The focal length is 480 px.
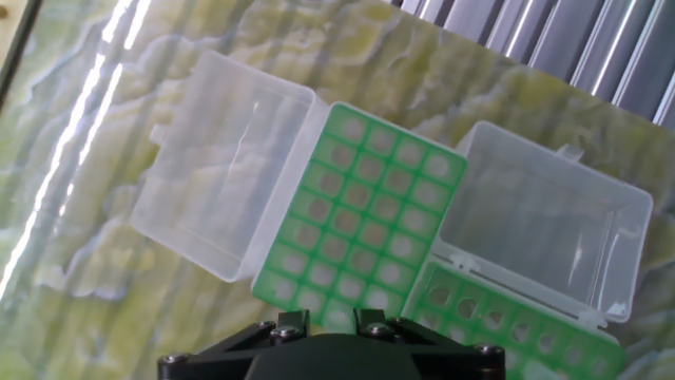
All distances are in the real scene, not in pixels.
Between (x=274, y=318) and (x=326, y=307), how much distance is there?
15.3cm

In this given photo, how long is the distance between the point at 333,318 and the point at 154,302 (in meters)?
0.208

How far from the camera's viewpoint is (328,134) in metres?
0.269

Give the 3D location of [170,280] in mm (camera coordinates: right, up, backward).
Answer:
(-145, -81, -408)

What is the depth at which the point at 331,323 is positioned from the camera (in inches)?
10.68

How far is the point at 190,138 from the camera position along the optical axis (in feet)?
1.321

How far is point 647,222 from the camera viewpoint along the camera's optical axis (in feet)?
1.006

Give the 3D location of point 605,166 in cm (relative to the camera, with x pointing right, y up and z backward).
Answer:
(22.5, 1.6, -40.7)

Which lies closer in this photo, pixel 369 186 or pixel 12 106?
pixel 369 186

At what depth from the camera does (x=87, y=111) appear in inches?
15.87

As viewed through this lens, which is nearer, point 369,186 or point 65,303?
point 369,186

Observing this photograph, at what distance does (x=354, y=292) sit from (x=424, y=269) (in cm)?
4.2

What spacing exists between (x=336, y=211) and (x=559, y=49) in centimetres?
26.6

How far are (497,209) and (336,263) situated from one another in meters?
0.192

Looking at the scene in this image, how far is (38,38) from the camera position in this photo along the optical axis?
40.1 centimetres

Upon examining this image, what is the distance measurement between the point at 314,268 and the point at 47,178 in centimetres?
27.4

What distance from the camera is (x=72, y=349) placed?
41.0cm

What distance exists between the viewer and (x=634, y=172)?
0.407 meters

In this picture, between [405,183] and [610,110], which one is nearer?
[405,183]

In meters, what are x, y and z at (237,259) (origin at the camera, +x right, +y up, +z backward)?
(-0.087, -0.062, -0.404)

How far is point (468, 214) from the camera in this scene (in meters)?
0.406
